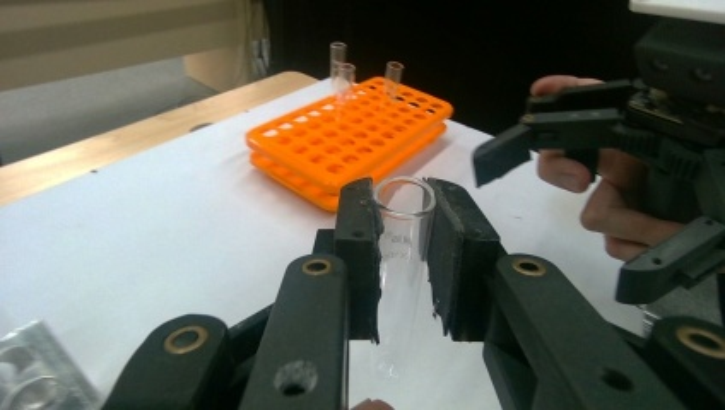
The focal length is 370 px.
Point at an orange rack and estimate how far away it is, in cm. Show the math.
Position in the image: (335, 142)
Endpoints: (334, 96), (369, 176)
Span in pixels = √((369 − 334)² + (176 − 96)²) = 87 px
Physical span ≈ 9.2 cm
Depth = focal length × physical span ÷ span in pixels = 370 × 9.2 ÷ 87 = 39.1 cm
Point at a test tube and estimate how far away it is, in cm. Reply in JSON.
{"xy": [404, 195], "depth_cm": 11.0}
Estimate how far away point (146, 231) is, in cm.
32.1
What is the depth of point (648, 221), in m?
0.212
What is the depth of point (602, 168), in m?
0.226
